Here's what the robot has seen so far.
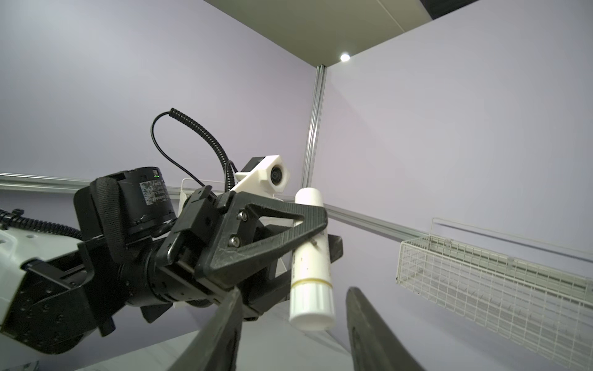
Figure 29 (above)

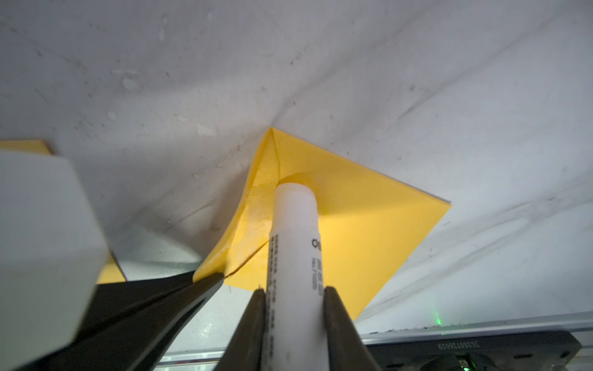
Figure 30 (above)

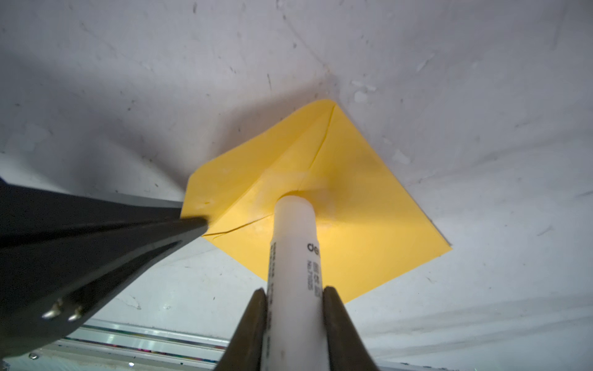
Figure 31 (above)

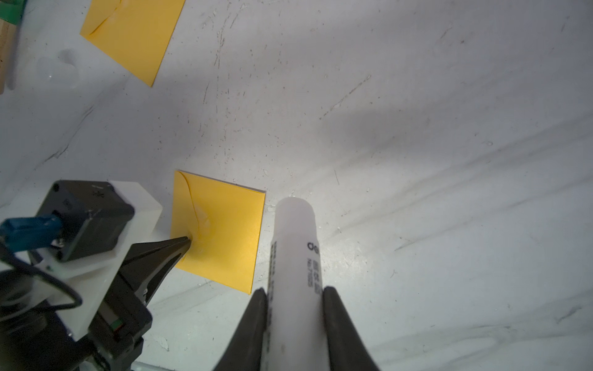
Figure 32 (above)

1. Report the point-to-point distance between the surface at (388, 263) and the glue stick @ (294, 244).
14.3 centimetres.
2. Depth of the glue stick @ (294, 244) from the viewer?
9.4 centimetres.
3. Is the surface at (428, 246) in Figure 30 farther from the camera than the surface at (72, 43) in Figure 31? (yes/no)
Yes.
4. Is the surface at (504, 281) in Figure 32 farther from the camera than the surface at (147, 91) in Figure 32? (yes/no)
No.
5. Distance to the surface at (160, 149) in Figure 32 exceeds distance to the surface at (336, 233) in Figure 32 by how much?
3.4 centimetres.
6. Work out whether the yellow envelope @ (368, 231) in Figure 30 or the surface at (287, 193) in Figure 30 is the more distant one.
The yellow envelope @ (368, 231) in Figure 30.
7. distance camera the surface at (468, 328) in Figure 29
46.7 centimetres.
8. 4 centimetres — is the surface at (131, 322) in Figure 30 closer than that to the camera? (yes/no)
No.
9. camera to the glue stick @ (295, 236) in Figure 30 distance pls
9.1 centimetres.
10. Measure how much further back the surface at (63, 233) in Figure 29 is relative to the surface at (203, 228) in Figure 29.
7.1 centimetres.
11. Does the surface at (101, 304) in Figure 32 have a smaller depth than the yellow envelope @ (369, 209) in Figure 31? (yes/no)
No.
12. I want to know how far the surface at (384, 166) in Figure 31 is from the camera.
10.7 centimetres.
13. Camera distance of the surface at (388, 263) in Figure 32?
19.5 centimetres.
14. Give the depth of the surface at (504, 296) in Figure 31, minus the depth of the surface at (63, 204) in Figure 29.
-34.7 centimetres.
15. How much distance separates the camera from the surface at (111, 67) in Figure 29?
52.4 centimetres.
